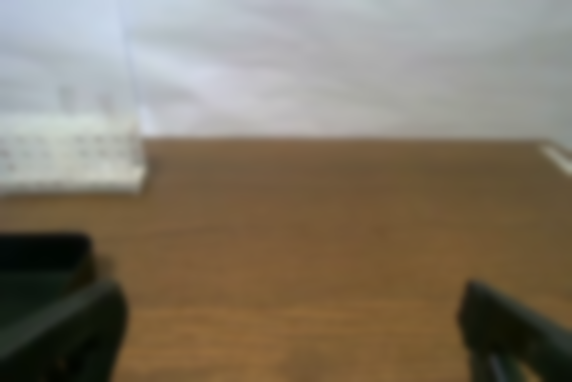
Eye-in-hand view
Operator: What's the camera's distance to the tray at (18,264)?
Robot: 32.0 cm
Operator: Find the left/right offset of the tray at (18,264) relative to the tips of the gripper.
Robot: 26.8 cm left
